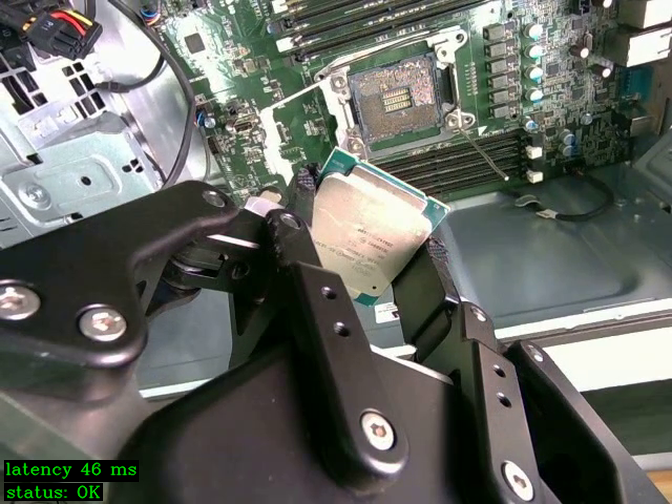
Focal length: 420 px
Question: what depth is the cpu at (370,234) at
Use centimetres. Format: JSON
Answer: {"result_cm": 14.9}

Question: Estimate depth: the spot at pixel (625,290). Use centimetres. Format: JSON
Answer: {"result_cm": 22.6}

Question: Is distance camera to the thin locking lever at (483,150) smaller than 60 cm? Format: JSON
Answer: {"result": true}

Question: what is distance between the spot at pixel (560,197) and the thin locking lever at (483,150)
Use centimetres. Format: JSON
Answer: {"result_cm": 6.6}

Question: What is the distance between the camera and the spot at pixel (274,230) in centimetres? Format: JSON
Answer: {"result_cm": 10.9}

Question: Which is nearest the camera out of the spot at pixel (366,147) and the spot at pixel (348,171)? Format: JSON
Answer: {"result": "spot at pixel (348,171)"}

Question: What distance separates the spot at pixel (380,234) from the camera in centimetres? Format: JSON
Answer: {"result_cm": 14.9}

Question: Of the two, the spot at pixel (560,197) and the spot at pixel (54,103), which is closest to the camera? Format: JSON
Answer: {"result": "spot at pixel (54,103)"}

